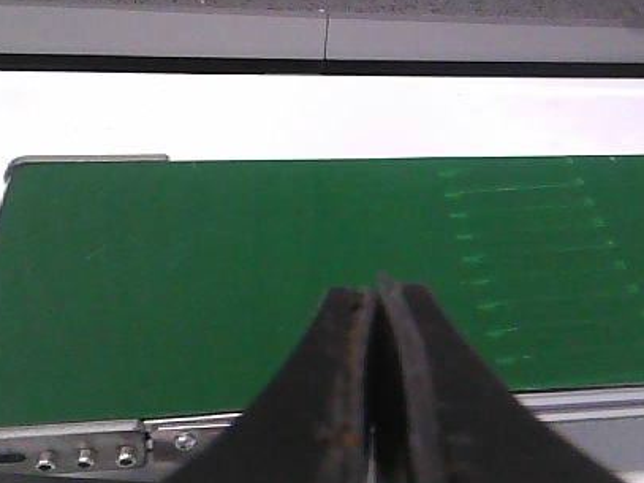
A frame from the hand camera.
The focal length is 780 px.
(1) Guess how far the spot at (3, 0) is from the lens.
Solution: ~54.2 centimeters
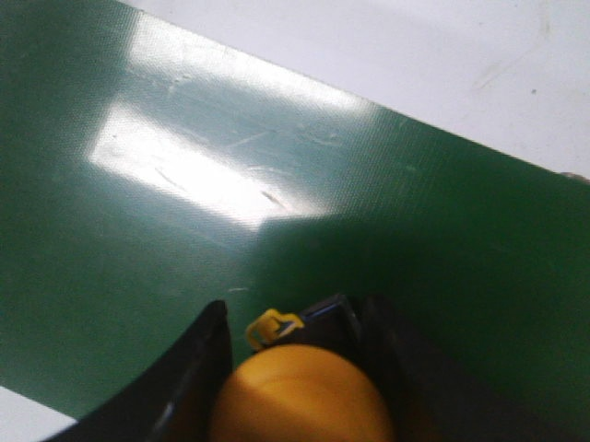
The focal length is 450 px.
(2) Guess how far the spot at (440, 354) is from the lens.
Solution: ~8.5 centimeters
